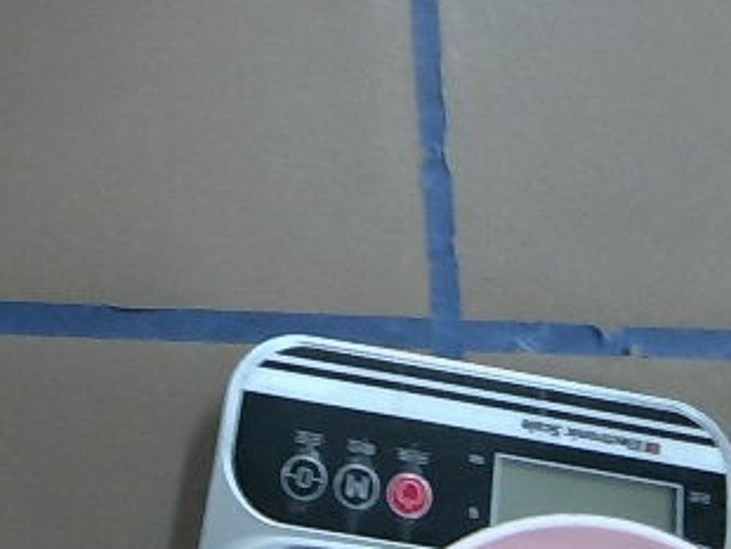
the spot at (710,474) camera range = 32.8 cm
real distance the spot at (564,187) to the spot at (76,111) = 15.9 cm
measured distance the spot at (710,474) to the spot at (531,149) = 11.4 cm
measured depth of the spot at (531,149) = 36.6 cm
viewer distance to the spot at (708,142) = 38.4 cm
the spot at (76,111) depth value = 33.1 cm
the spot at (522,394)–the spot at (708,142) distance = 12.5 cm
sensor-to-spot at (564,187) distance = 36.6 cm
